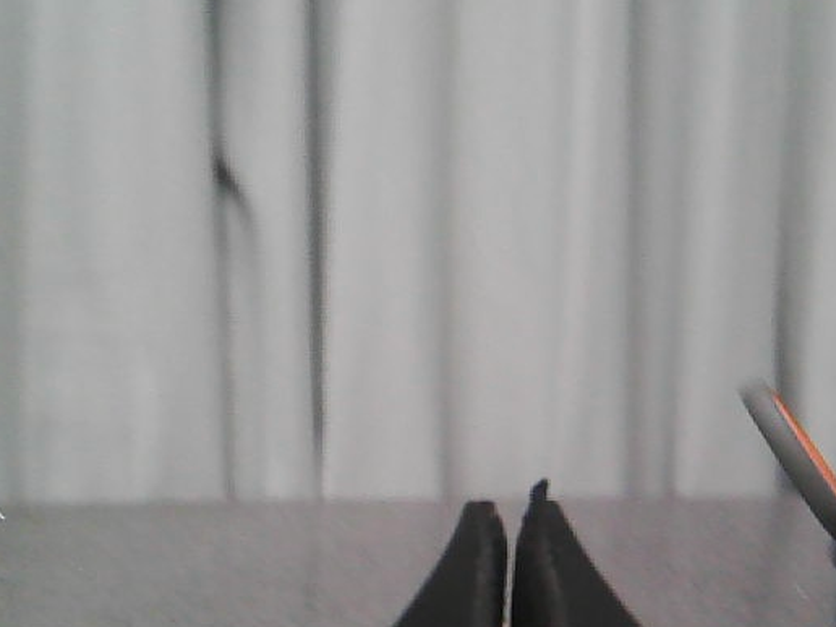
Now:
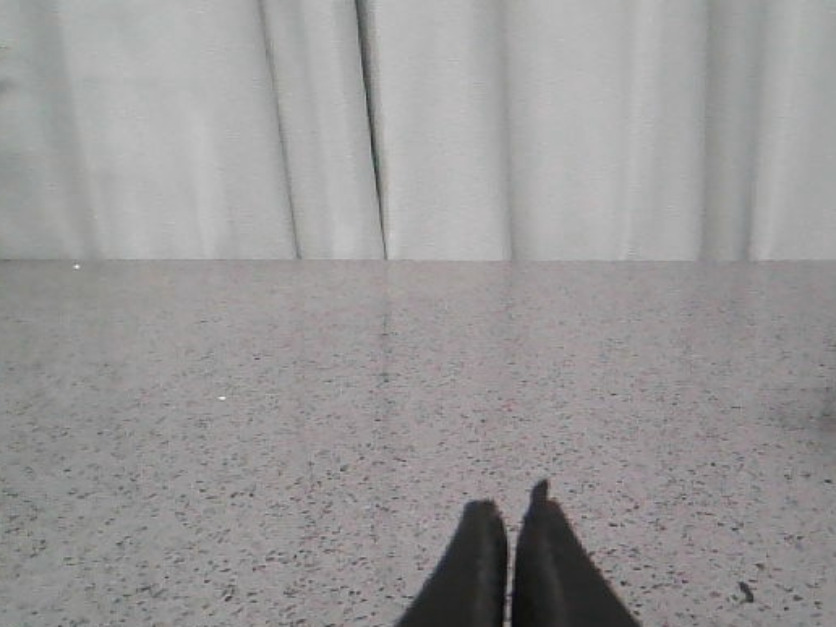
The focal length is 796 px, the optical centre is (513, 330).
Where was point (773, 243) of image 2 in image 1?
[695, 474]
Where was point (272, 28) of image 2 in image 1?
[222, 286]
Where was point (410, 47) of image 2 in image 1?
[351, 304]
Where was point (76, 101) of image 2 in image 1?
[23, 351]
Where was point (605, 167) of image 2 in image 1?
[532, 408]
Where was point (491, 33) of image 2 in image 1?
[426, 291]
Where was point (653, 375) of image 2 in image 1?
out of view
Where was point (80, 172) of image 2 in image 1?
[17, 418]
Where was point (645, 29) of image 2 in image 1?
[564, 291]
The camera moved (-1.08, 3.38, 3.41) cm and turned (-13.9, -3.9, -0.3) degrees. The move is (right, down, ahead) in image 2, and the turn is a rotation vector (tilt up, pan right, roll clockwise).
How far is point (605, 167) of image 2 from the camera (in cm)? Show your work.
Match in image 1: (532, 408)
Lens distortion: small
With the camera's turn undone = (532, 408) rotated by (13.9, 3.9, 0.3) degrees = (587, 214)
Disparity in y = 214 - 167 = 47 px
Pixels from centre = 214 - 330 = -116 px
Depth = (focal length * move down - pixels from centre * move ahead) / disparity = (796 * 3.38 - (-116) * 3.41) / 47 = (2690.48 - (-395.56)) / 47 = 3086.04 / 47 = 65.7 cm
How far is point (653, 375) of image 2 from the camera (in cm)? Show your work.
Match in image 1: out of view, so can't triangulate
Depth by eye: about 43.7 cm
